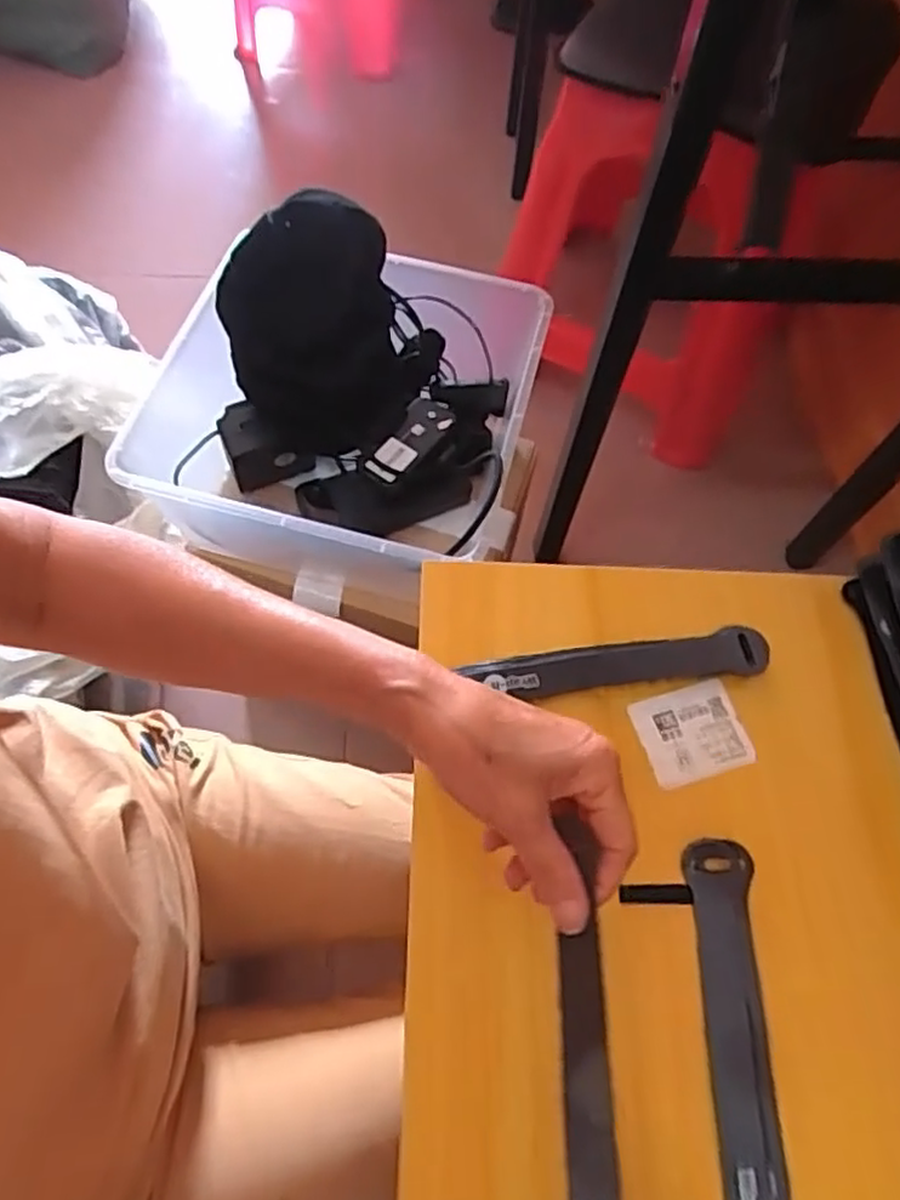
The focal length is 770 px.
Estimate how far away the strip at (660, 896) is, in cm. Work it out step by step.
Edge pixels: (619, 894), (692, 894)
True span ≈ 3.7 cm
Span in the image = 692 - 619 = 73 px
Depth = focal length * true span / span in the image = 770 * 3.7 / 73 = 39.0 cm
